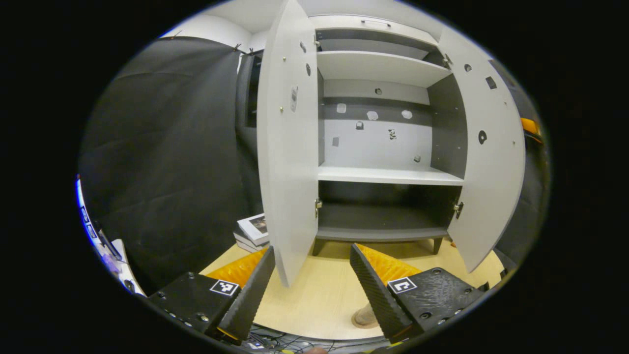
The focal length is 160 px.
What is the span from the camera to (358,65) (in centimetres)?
39.1

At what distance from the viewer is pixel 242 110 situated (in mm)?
840

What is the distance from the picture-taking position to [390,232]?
408 millimetres

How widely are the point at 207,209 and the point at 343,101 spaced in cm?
93.5

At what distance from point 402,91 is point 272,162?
678mm

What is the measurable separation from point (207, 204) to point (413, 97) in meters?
1.205

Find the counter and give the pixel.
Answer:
(319,300)

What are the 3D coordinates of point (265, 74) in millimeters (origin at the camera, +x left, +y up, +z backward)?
(55, 134, -132)

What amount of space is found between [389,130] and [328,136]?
0.259m

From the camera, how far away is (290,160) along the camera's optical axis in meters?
0.216

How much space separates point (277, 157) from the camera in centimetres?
17.8

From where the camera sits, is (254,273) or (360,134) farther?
(360,134)

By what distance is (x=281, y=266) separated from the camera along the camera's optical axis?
203 millimetres

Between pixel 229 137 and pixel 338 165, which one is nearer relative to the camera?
pixel 338 165

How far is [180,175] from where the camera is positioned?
587 mm

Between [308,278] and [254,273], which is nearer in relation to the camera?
[254,273]

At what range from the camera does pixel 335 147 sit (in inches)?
24.99

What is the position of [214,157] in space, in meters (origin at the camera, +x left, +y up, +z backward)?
(0.565, 0.146, -0.756)
